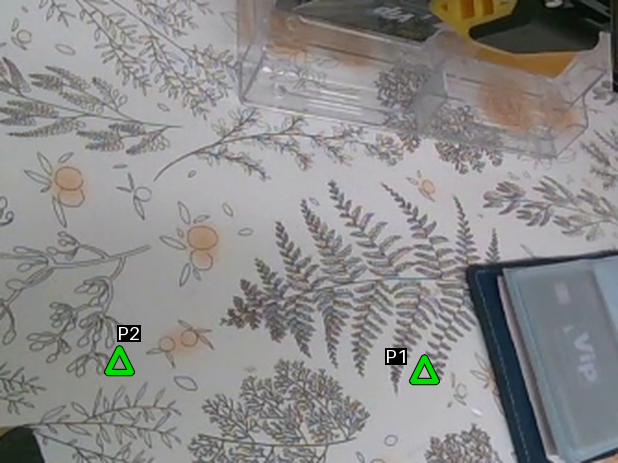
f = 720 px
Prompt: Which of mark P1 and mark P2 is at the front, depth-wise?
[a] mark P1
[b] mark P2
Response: b

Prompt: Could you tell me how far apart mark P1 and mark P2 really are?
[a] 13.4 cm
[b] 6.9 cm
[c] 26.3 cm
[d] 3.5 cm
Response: a

